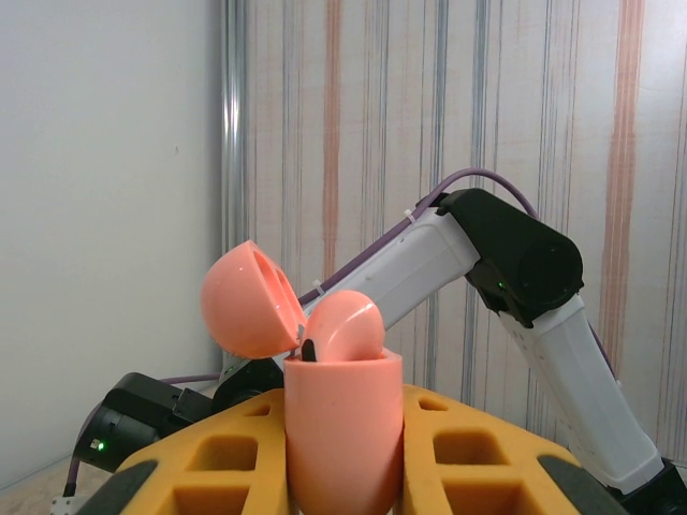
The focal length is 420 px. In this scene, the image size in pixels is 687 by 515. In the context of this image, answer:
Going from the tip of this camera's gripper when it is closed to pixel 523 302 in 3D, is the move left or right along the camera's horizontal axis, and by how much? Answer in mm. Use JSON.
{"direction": "right", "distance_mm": 144}

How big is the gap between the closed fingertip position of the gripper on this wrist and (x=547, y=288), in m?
0.29

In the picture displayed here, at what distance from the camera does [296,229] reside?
93.6 cm

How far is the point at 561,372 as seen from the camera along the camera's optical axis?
1.178 ft

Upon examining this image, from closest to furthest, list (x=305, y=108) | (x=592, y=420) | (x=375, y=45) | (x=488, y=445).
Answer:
(x=488, y=445)
(x=592, y=420)
(x=375, y=45)
(x=305, y=108)

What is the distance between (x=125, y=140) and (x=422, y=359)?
2.343ft

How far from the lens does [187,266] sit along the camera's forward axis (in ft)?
3.13

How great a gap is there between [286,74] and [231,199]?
0.31m

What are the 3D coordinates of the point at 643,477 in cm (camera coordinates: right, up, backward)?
(27.6, -20.3, -37.6)

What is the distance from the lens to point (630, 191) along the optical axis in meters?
0.67

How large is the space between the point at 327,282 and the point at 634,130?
61.6 centimetres

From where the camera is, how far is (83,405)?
0.75 m

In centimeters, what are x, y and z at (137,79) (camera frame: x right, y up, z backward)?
(-39.0, 33.9, -80.3)

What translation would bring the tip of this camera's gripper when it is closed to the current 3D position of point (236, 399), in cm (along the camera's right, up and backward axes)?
(-7.7, -7.4, -21.7)

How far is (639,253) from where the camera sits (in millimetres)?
670

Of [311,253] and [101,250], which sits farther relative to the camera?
[311,253]

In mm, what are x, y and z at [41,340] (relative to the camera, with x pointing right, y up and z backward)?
(-489, -141, -679)

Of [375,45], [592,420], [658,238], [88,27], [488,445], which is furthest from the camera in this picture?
[375,45]

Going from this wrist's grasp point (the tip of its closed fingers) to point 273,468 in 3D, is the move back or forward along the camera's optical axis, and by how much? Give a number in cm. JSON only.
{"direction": "back", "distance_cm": 3.0}

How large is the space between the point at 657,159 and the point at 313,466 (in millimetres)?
792

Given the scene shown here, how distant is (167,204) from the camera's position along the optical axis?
89.2cm

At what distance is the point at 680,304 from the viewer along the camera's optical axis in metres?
0.65

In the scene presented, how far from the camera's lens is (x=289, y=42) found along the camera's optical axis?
90.9 centimetres

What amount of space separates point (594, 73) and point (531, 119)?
0.11 meters

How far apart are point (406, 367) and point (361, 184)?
15.16 inches

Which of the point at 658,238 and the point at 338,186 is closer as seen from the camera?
the point at 658,238

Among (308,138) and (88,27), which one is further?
(308,138)
